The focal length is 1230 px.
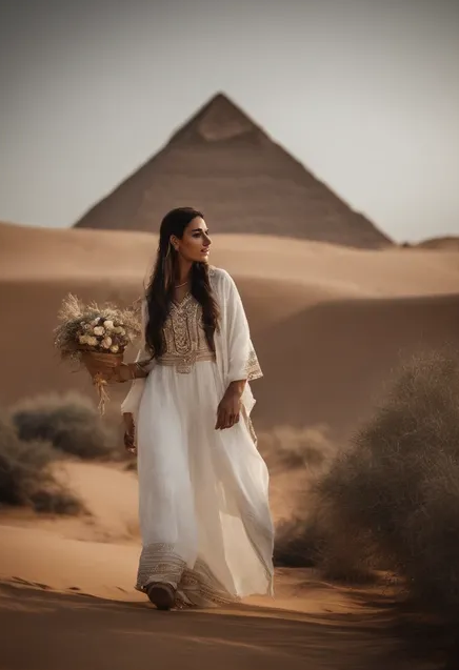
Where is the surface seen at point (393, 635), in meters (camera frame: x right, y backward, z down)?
(0.79, -5.94, 1.46)

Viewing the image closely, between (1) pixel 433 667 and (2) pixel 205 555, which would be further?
(2) pixel 205 555

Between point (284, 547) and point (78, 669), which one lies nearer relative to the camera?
point (78, 669)

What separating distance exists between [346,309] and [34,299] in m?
7.21

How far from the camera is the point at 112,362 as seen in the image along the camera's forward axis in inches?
263

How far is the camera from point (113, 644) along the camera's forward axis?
5.19 metres

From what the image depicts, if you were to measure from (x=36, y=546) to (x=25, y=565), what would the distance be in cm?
67

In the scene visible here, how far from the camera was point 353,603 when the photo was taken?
7726 mm

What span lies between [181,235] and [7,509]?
516cm

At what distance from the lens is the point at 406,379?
740 centimetres

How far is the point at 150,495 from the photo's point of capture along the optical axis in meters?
6.25

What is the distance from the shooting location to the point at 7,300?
1068 inches

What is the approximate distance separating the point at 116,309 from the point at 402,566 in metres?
2.17

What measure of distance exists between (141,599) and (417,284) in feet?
119

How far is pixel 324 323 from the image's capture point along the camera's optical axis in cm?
2380

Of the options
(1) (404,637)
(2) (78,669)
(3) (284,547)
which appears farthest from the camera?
(3) (284,547)

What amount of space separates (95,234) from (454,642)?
133ft

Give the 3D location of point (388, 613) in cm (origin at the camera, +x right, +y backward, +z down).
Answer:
(90, -696, 158)

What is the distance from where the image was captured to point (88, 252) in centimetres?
4127

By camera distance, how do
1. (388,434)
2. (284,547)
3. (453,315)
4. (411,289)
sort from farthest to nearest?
(411,289) > (453,315) > (284,547) > (388,434)

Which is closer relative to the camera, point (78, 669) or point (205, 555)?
point (78, 669)

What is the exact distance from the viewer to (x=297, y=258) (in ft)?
146

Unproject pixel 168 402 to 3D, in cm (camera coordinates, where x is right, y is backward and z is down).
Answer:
(-32, -653, 36)
